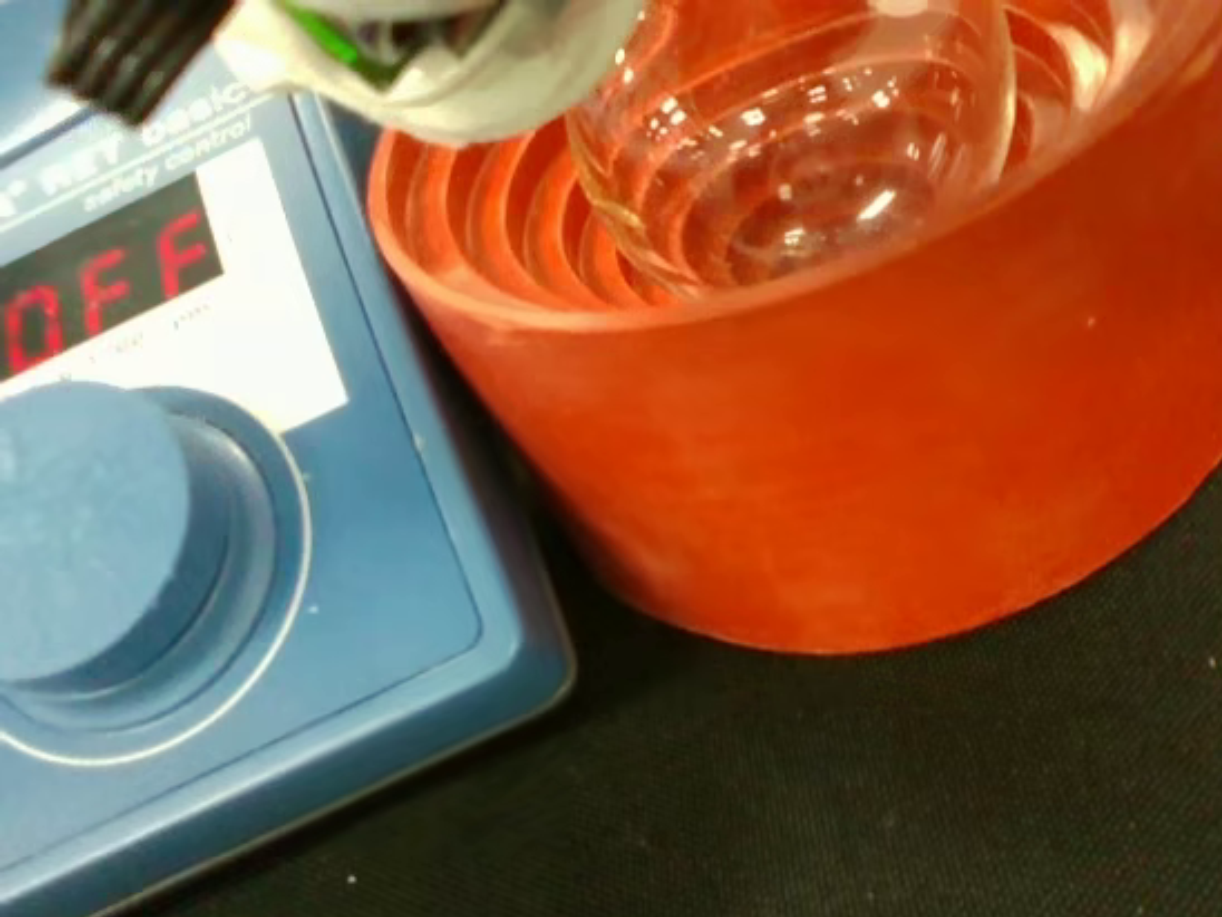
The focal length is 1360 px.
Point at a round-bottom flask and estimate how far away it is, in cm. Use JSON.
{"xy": [792, 146], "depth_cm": 15.2}
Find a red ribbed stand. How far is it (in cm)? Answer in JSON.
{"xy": [895, 425], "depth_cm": 12.5}
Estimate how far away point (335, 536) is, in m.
0.138
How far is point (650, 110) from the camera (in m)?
0.149
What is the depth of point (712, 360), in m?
0.119
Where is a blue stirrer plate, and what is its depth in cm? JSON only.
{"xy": [201, 558], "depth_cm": 13.0}
